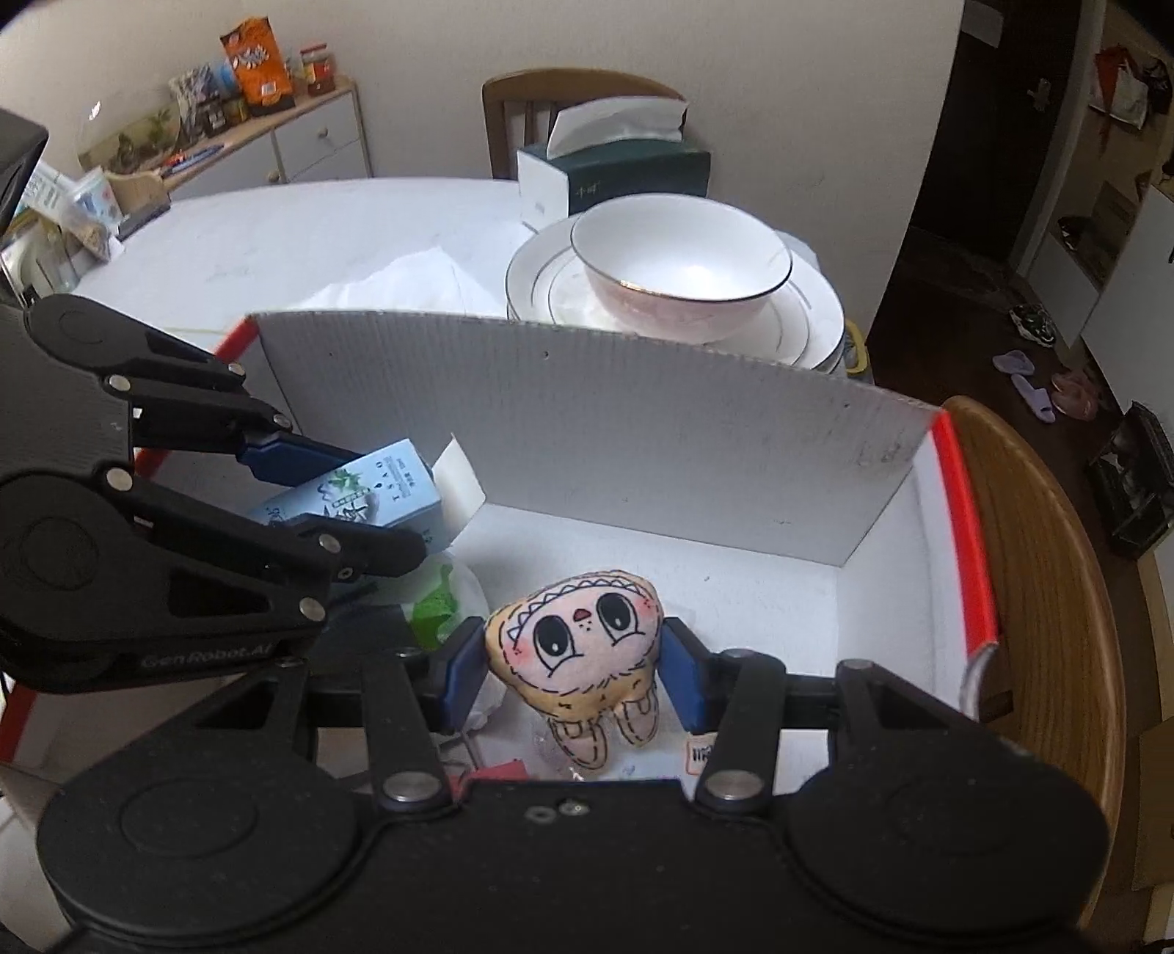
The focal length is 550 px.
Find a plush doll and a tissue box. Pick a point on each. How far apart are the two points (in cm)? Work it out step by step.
Plush doll: at (577, 647), depth ≈ 12.7 cm
Tissue box: at (560, 187), depth ≈ 35.9 cm
Gap in the image plane ≈ 26.8 cm
Depth gap = 35.9 - 12.7 = 23.2 cm
Straight-line distance = √(gap in the image plane² + depth gap²) = √(26.8² + 23.2²) = 35.4 cm
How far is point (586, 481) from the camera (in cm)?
23.1
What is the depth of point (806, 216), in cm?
97.4
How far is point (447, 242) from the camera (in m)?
0.422
